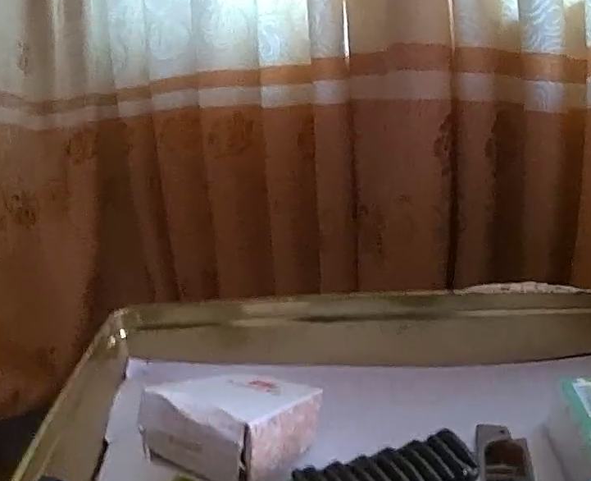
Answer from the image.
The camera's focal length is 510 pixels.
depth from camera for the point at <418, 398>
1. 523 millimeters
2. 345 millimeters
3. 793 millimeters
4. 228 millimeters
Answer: 4.
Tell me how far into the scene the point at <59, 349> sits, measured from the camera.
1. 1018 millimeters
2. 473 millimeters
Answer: 1.
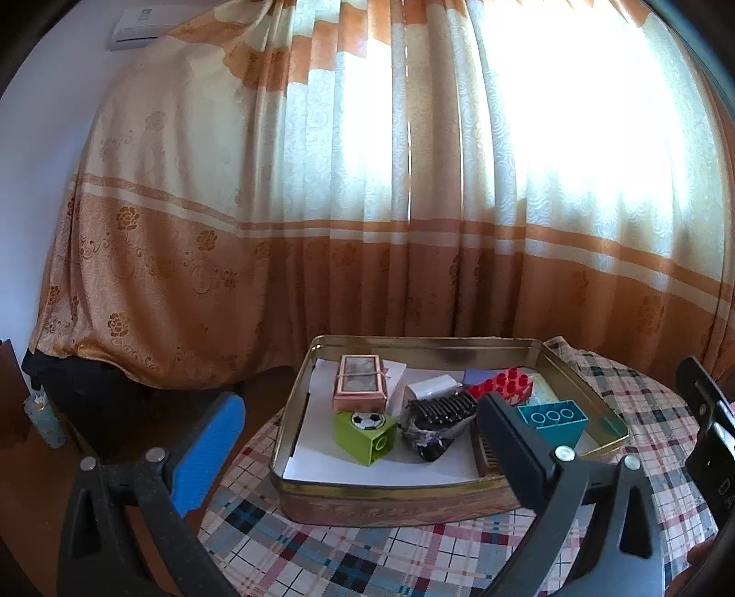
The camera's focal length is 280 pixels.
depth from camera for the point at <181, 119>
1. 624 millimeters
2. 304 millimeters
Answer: 1.
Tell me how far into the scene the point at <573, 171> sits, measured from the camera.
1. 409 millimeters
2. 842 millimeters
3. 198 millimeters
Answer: 1.
